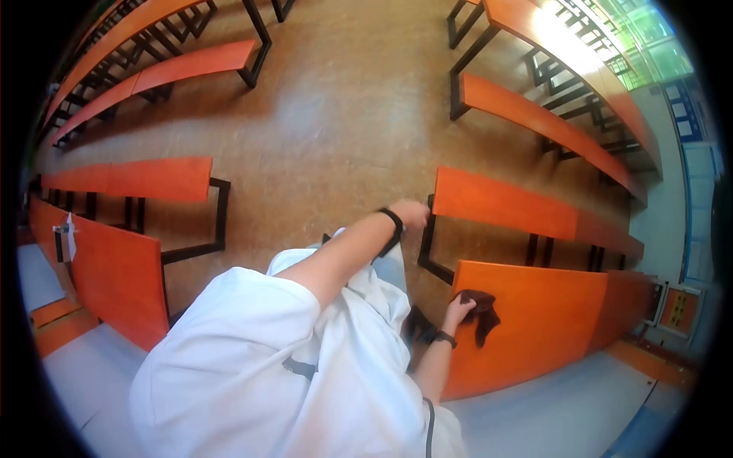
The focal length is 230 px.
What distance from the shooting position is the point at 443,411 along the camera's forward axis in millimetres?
315

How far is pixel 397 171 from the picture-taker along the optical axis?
149.4 centimetres

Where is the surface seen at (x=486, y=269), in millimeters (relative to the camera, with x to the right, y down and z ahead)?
(391, 138, 729)

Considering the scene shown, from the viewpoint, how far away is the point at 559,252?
60.70 inches

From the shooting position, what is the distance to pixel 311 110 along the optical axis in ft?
4.515

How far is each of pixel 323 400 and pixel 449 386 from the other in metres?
0.832

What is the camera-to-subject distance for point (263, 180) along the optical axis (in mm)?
1375

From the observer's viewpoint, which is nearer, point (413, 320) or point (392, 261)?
point (392, 261)

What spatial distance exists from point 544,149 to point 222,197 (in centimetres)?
251.3

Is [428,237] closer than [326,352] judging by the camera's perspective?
No

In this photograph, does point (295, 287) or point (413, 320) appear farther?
point (413, 320)

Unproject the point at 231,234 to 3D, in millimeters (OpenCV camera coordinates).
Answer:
(-936, 37, 1343)

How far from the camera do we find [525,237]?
1558 millimetres

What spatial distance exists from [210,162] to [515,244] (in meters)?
2.062

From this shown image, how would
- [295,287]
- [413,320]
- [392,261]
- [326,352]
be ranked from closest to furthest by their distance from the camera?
1. [326,352]
2. [295,287]
3. [392,261]
4. [413,320]

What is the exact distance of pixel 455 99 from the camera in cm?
137.9

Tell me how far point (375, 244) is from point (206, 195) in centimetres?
107.4

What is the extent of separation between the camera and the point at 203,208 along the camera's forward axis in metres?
1.258

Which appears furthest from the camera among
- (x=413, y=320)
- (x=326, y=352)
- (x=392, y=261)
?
(x=413, y=320)

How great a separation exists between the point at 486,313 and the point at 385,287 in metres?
0.456

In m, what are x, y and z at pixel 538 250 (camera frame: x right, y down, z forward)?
(1.328, 0.169, 1.529)

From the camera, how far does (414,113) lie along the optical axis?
1468mm

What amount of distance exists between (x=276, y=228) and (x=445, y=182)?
1026 millimetres
